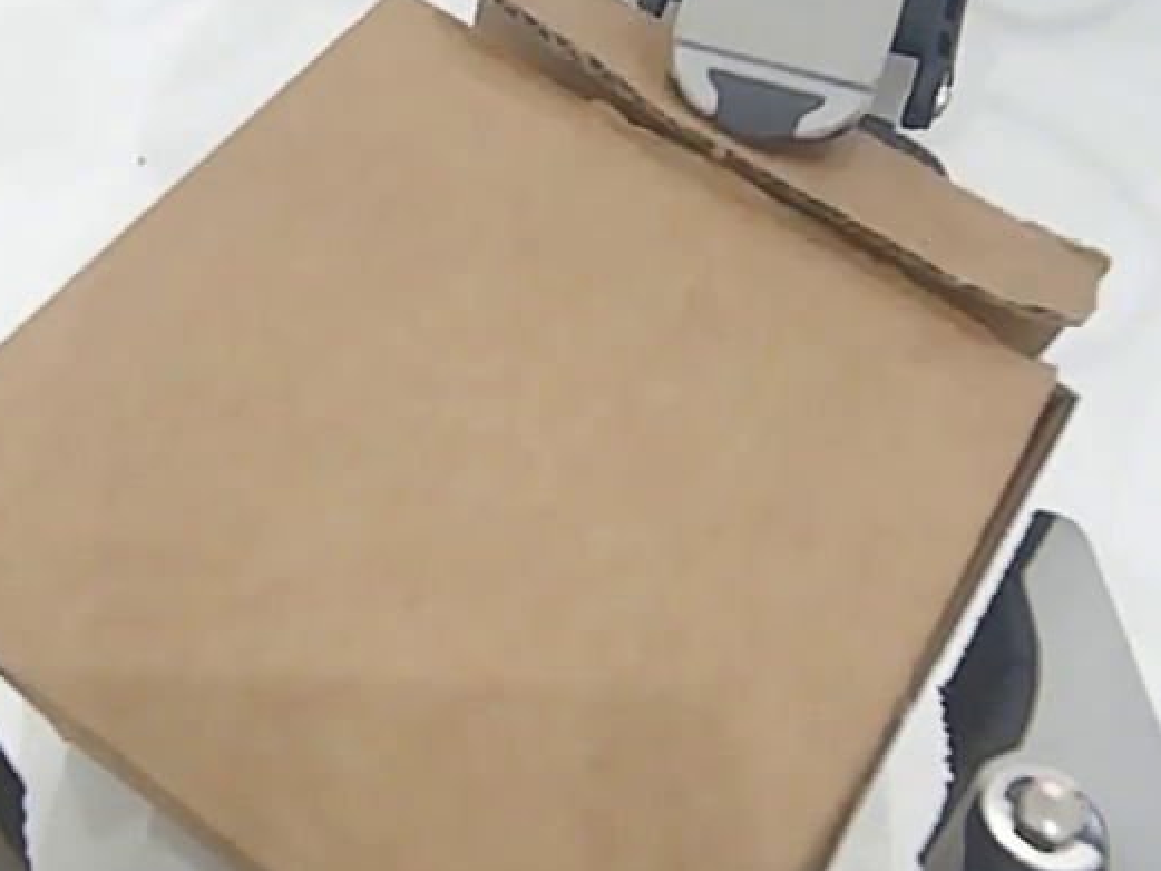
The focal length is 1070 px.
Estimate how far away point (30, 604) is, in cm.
8.8
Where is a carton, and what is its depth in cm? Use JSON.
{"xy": [455, 529], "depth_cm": 9.3}
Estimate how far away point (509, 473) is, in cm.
9.5
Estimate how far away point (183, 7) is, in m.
0.224
